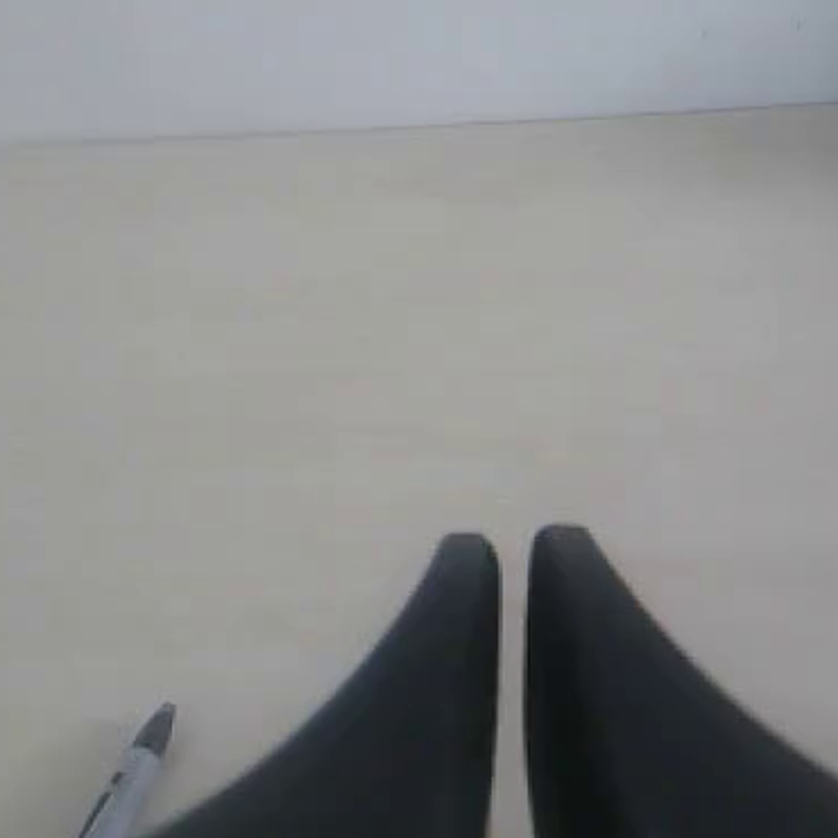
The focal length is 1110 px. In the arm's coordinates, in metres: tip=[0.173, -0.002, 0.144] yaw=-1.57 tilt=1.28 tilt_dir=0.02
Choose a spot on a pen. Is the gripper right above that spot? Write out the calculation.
Pen: at (127, 784)
Spot straight below the gripper: below the picture
Offset right in the picture ~ -0.119 m
Offset up in the picture ~ 0.102 m
Picture right, in the arm's axes = (cos(yaw), sin(yaw)) = (cos(-1.57), sin(-1.57)) = (0.001, -1.000)
Picture up, in the arm's axes = (-sin(yaw), cos(yaw)) = (1.000, 0.001)
Move = offset right * picture right + offset up * picture up = -0.119 * (0.001, -1.000) + 0.102 * (1.000, 0.001) = (0.102, 0.119) m
Goal = tip + move = (0.173, -0.002) + (0.102, 0.119) = (0.275, 0.117) m
Length of the move = sqrt(0.102**2 + 0.119**2) = 0.157 m
Lined up (within 0.02 m)? 0.157 >= 0.02, so no
